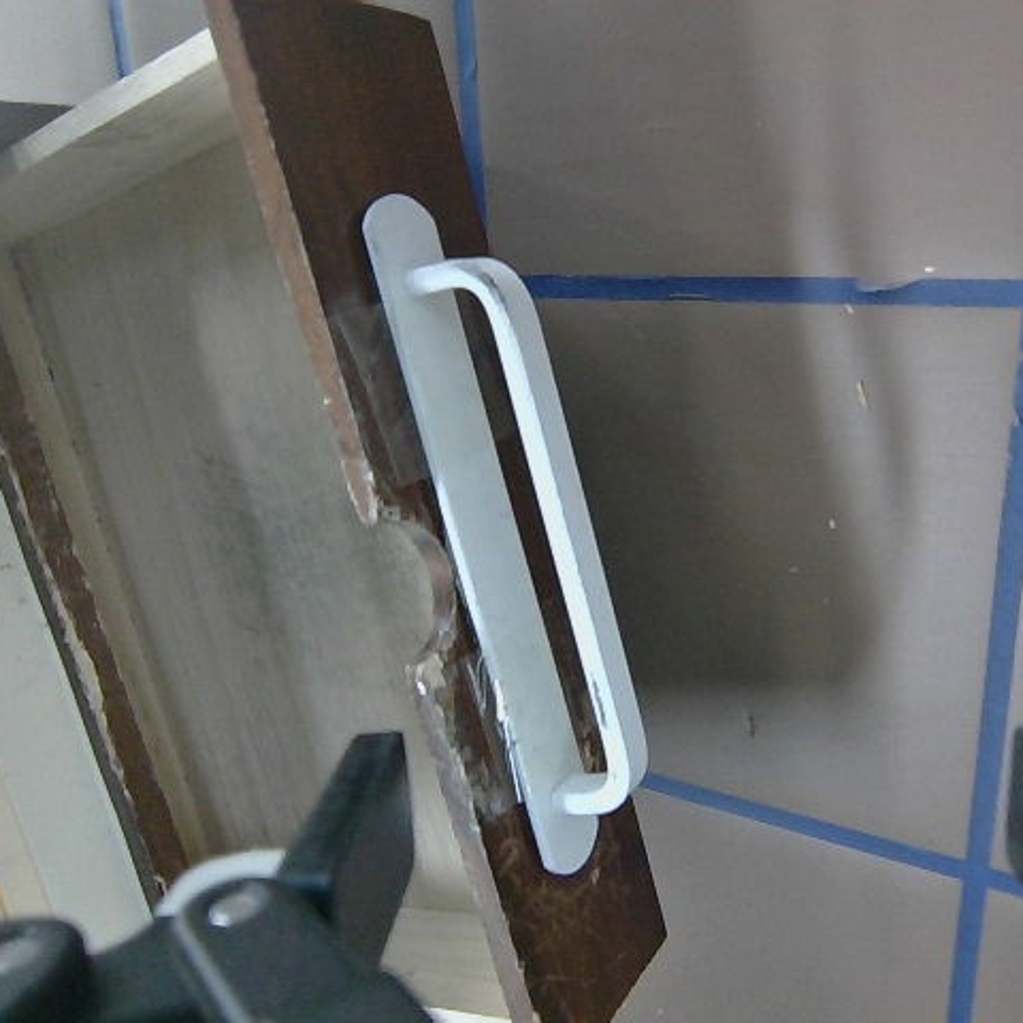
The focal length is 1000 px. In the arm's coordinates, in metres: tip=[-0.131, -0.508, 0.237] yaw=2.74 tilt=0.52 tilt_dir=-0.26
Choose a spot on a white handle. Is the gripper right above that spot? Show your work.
White handle: pixel (416, 278)
Where the gripper would land: (1006, 452)
Offset right in the image ~ -0.125 m
Offset up in the image ~ 0.069 m
Image right, in the arm's axes = (cos(yaw), sin(yaw)) = (cos(2.74), sin(2.74)) = (-0.920, 0.391)
Image up, in the arm's axes = (-sin(yaw), cos(yaw)) = (-0.391, -0.920)
Move = offset right * image right + offset up * image up = -0.125 * (-0.920, 0.391) + 0.069 * (-0.391, -0.920) = (0.088, -0.112) m
Target = tip + move = (-0.131, -0.508) + (0.088, -0.112) = (-0.043, -0.620) m
Length of the move = sqrt(0.088**2 + (-0.112)**2) = 0.142 m
Lined up (within 0.02 m)? 0.142 >= 0.02, so no
